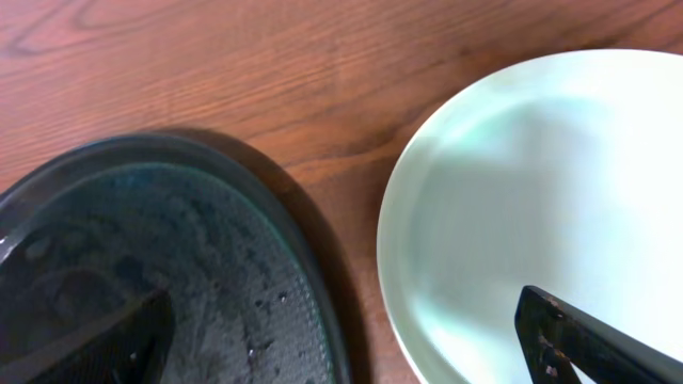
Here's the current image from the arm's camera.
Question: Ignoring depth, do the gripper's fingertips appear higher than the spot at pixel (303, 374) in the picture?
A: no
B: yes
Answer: B: yes

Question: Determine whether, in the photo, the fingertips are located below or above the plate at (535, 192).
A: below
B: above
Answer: A: below

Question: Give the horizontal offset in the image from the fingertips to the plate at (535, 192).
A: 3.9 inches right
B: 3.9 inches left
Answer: A: 3.9 inches right

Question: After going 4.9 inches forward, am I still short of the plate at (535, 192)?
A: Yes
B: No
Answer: B: No

